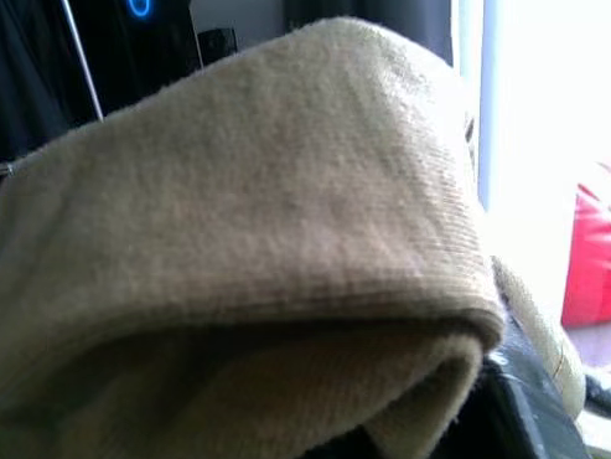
Query: How far from the camera would you say the spot at pixel (470, 259) is (cm)?
Result: approximately 6cm
Query: Range to the spot at pixel (274, 139) (cm)?
Result: approximately 6cm
Query: Please report the distance between the lens and the spot at pixel (213, 447). Measure in cm.
Result: approximately 6cm
Query: What's the distance to the spot at pixel (357, 93) from the camera position (cm)?
Result: approximately 6cm
Query: Find the depth of the spot at pixel (284, 159). Measure in cm.
Result: approximately 6cm
